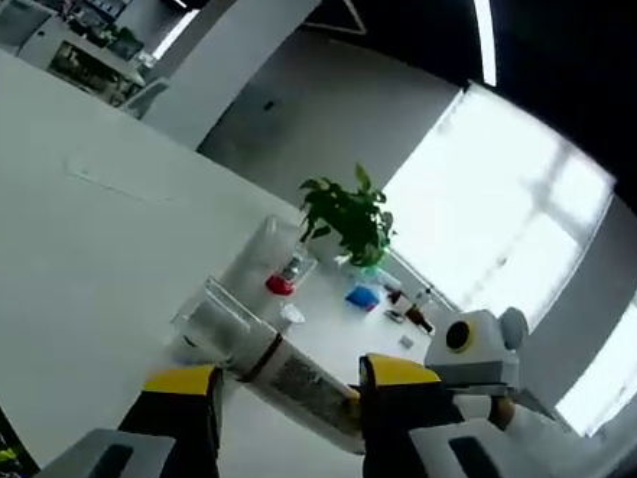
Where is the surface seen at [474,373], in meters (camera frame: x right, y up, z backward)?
(0.120, -0.102, -0.195)

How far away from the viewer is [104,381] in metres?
0.192

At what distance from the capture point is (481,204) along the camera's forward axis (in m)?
2.307

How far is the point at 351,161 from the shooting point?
111.98 inches

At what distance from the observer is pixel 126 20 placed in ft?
10.905

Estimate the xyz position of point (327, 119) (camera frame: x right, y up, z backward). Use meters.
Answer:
(0.106, 1.251, -3.044)

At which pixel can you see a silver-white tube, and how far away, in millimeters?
[256,357], 119 millimeters

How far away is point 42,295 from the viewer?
19.5 cm

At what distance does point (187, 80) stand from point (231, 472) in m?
2.988

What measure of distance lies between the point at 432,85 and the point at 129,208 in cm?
304.1

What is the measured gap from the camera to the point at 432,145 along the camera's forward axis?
101.67 inches

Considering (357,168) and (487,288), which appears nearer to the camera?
(357,168)

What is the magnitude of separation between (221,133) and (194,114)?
947 mm

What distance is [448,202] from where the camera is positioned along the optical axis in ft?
8.002

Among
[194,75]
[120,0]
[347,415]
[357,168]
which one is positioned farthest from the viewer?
[120,0]

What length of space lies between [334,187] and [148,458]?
106.9 cm

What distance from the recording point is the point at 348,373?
538 millimetres

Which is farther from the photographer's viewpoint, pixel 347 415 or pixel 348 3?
pixel 348 3
